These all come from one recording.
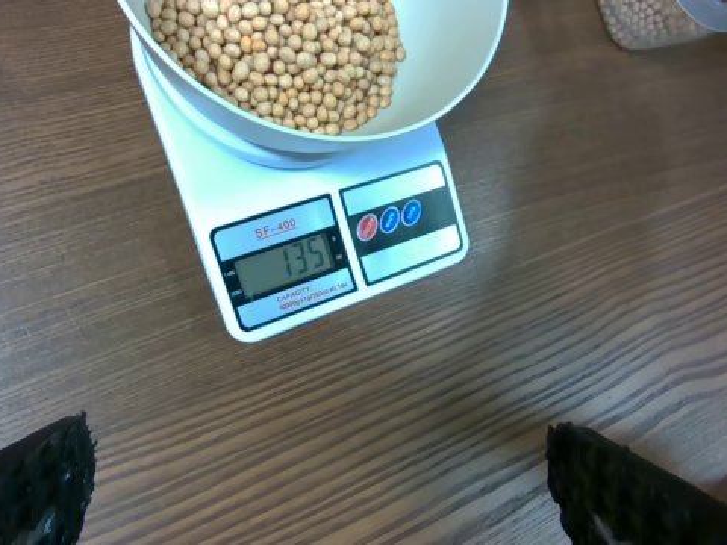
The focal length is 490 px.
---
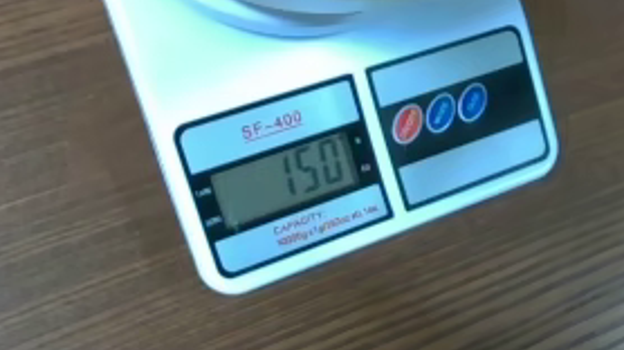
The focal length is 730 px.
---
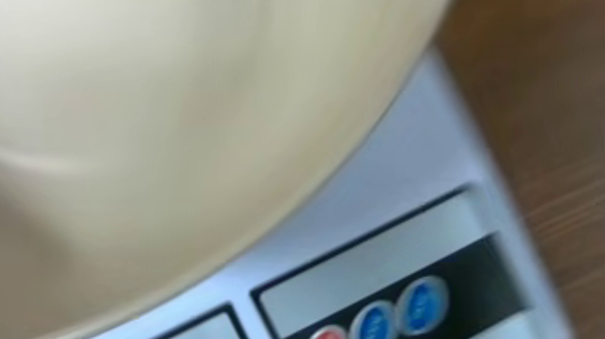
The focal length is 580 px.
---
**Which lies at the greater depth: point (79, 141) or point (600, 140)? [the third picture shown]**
Point (600, 140)

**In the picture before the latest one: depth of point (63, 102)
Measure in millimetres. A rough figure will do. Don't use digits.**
Two hundred sixty-one millimetres

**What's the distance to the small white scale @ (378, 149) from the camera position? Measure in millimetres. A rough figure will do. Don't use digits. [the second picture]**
Two hundred sixty-eight millimetres

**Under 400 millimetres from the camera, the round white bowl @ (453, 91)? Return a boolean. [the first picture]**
True

